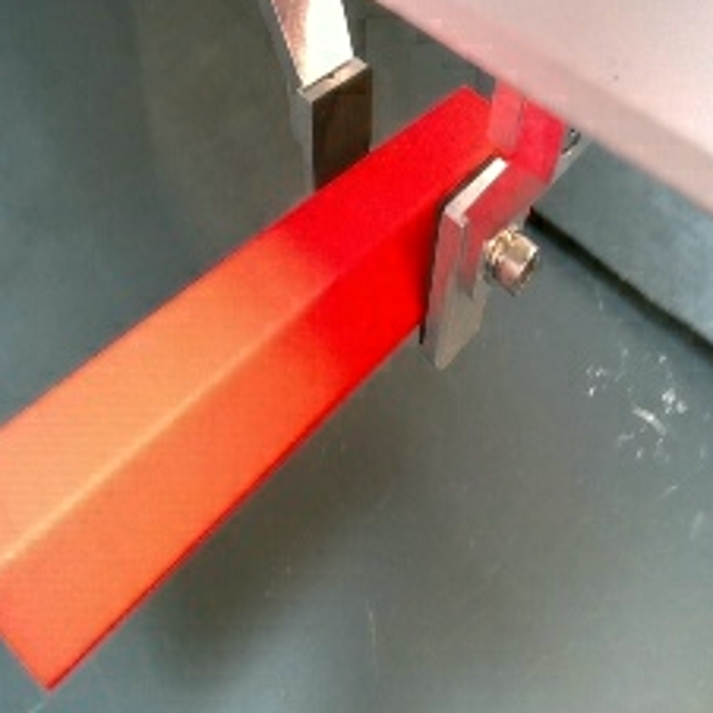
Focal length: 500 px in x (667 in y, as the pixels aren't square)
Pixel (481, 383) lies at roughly twenty-two centimetres from the camera.
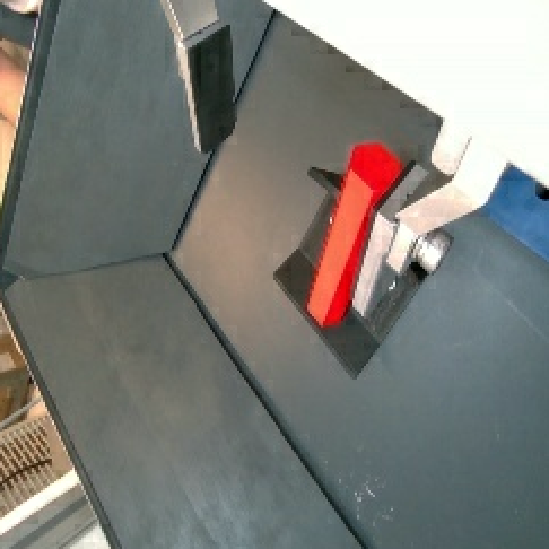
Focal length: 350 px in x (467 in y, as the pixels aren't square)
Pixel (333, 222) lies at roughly twenty-nine centimetres from the camera.
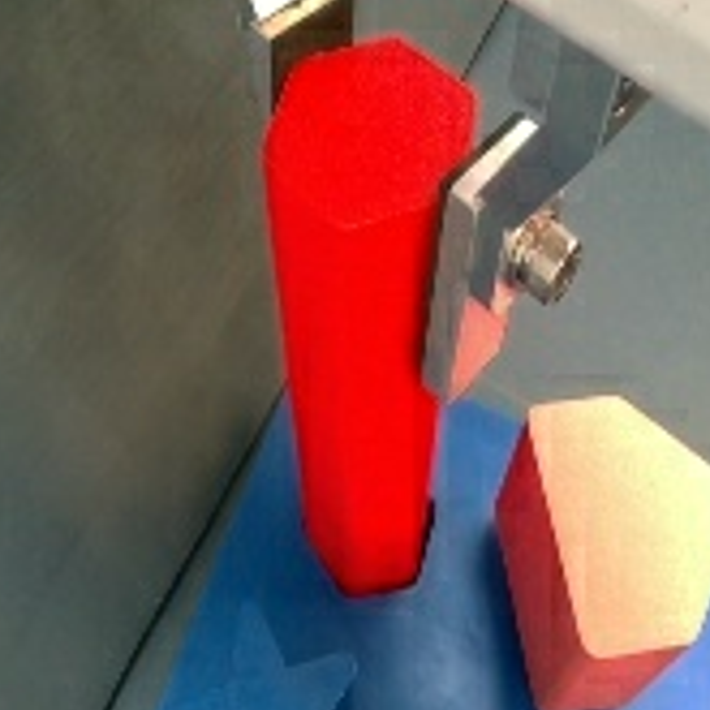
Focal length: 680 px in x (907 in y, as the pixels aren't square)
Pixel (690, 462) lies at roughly eighteen centimetres from the camera.
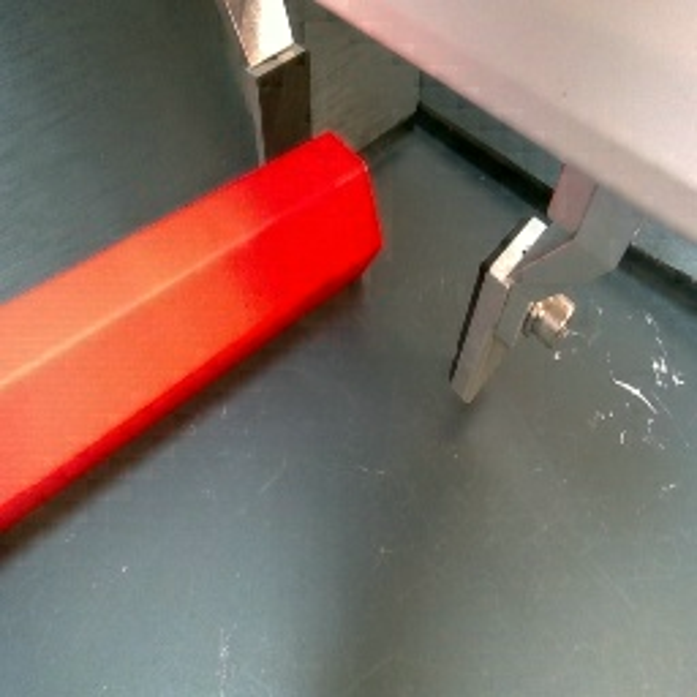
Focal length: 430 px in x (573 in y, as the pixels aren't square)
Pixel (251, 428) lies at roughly thirteen centimetres from the camera.
